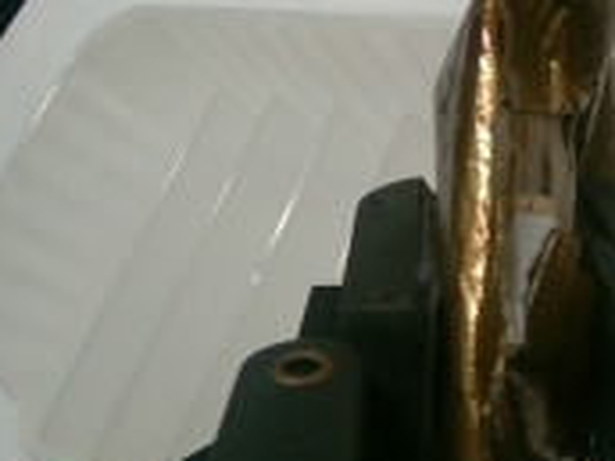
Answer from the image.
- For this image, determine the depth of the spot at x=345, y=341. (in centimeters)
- 7.7 cm
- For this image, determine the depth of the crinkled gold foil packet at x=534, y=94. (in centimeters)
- 7.7 cm
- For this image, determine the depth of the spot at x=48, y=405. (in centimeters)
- 26.2 cm
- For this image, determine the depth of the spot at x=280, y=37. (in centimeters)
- 23.8 cm
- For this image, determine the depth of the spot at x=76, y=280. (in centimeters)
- 28.3 cm
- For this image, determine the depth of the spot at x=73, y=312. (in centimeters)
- 28.3 cm
